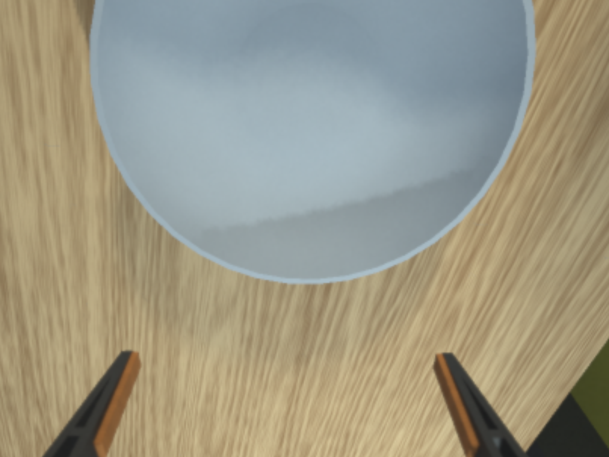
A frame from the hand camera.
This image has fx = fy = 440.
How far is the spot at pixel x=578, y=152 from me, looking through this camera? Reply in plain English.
Its depth is about 242 mm.
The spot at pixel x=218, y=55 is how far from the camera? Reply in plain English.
Maybe 209 mm.
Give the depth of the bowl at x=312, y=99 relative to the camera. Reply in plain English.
I'd estimate 221 mm.
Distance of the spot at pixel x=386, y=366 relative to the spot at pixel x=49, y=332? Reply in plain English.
233 mm or so.
